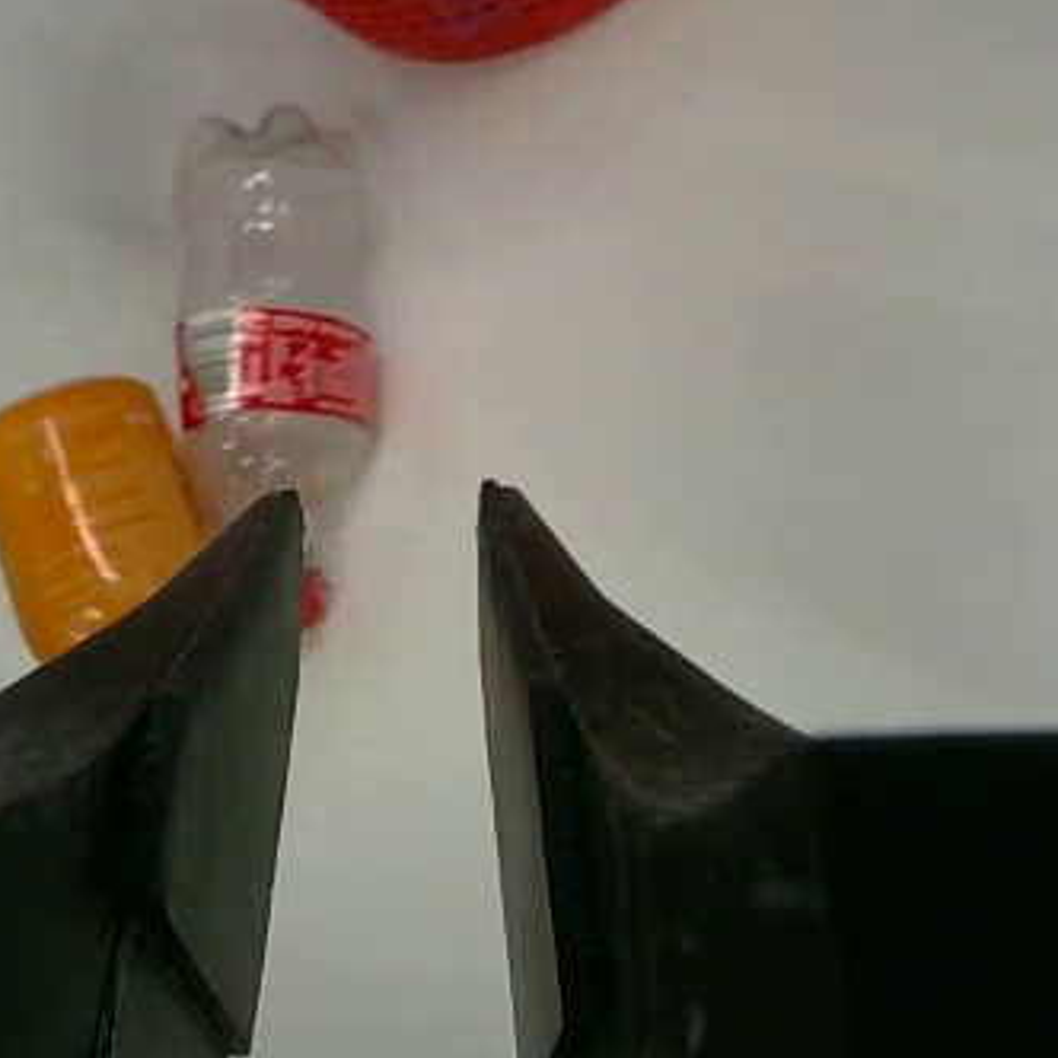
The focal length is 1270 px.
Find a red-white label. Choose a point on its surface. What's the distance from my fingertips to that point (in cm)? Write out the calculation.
Where the fingertips would meet: at (389, 520), depth ≈ 14.9 cm
Red-white label: at (246, 355), depth ≈ 36.2 cm
Ahead = object depth - fingertip depth = 36.2 - 14.9 = 21.3 cm
Right of the fingertips ≈ -4.8 cm
Down from the fingertips ≈ -2.0 cm
Total distance = √(ahead² + right² + down²) = √(21.3² + (-4.8)² + (-2.0)²) = 21.9 cm
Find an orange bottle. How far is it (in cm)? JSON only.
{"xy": [78, 466], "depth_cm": 37.8}
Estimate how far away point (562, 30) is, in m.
0.411
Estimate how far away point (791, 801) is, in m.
0.033
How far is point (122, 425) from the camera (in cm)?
38.9
